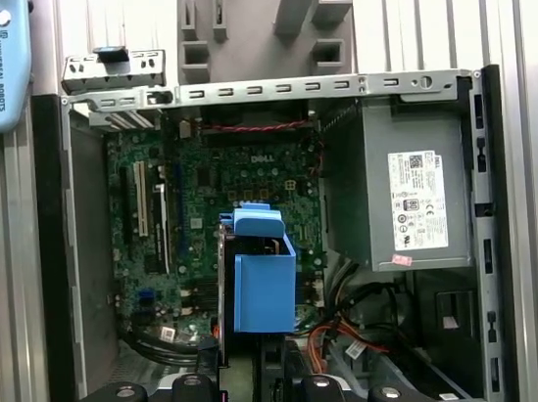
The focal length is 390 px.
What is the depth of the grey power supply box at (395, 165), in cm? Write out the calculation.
Real size ≈ 12.9 cm
Opposite edges: (393, 104), (401, 268)
Apparent size = √((401 − 393)² + (268 − 104)²) = 164 px
Depth = focal length × real size / apparent size = 390 × 12.9 / 164 = 30.7 cm
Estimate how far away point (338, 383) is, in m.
0.108
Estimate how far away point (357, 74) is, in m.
0.291
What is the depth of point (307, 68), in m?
0.459
